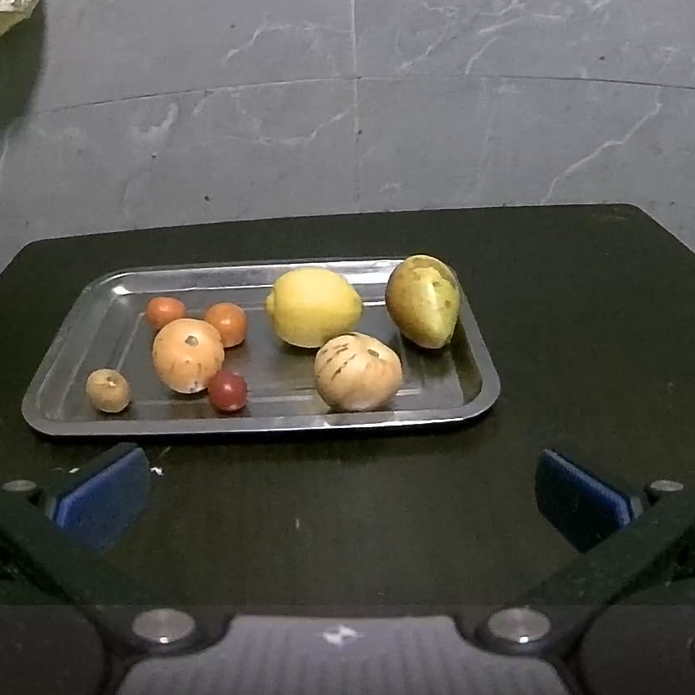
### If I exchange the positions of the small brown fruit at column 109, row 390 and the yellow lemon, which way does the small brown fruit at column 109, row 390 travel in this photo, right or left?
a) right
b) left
a

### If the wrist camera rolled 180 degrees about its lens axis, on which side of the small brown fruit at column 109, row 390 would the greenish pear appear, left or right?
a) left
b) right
a

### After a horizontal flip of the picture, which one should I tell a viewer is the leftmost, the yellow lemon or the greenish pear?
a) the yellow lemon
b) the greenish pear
b

